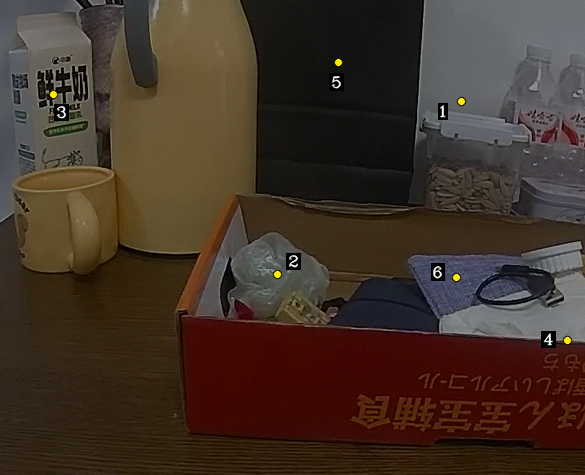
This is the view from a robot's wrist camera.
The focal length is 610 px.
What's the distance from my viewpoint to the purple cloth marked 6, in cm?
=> 37.6 centimetres.
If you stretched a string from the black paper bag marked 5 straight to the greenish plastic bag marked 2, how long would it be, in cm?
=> 32.9 centimetres.
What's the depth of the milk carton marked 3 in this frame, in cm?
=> 58.8 centimetres.
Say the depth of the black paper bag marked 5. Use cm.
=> 63.5 centimetres.
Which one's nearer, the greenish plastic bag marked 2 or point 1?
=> The greenish plastic bag marked 2.
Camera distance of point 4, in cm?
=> 30.6 centimetres.
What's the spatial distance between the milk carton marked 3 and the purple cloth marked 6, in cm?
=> 44.5 centimetres.
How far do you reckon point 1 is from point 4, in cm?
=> 50.2 centimetres.
